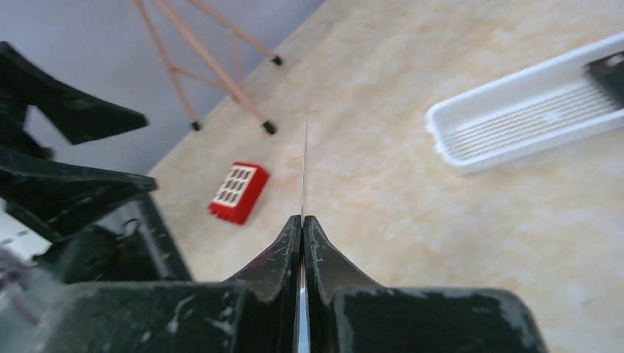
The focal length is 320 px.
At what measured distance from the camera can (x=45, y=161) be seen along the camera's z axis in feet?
0.72

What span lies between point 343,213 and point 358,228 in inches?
1.33

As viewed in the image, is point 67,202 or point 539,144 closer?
point 67,202

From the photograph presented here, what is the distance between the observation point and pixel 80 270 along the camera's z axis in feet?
1.45

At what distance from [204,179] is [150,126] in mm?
238

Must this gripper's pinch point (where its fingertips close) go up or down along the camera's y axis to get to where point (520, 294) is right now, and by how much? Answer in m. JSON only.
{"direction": "down", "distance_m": 0.091}

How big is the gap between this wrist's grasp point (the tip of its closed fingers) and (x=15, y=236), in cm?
22.3

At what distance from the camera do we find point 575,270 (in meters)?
0.29

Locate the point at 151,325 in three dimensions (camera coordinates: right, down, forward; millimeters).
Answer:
(-16, 14, 30)

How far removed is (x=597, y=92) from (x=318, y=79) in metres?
0.43

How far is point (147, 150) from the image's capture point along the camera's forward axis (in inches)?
29.91

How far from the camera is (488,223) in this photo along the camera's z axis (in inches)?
13.79

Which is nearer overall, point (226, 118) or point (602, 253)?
point (602, 253)

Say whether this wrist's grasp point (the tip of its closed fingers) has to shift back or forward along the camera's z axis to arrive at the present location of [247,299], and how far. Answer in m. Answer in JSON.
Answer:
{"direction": "back", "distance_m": 0.113}

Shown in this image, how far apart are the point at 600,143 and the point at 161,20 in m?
0.74

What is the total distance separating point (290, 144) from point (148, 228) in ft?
1.06

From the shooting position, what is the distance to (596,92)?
0.37 m

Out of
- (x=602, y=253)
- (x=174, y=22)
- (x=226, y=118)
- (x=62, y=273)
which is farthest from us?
(x=226, y=118)

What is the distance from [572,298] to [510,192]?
0.12 metres

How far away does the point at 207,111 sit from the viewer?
0.76 m

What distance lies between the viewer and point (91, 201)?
24.8 centimetres

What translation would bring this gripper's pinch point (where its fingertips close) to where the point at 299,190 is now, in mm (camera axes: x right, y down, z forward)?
(-15, -2, 349)

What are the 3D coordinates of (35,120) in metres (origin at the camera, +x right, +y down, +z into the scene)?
(-0.539, -0.114, 0.612)

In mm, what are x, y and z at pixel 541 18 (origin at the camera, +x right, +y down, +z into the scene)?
(342, -239, 470)

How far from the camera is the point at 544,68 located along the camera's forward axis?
37.7cm

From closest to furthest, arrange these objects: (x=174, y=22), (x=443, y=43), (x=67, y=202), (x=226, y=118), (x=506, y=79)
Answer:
(x=67, y=202) < (x=506, y=79) < (x=174, y=22) < (x=443, y=43) < (x=226, y=118)

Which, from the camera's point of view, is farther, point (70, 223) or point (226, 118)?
point (226, 118)
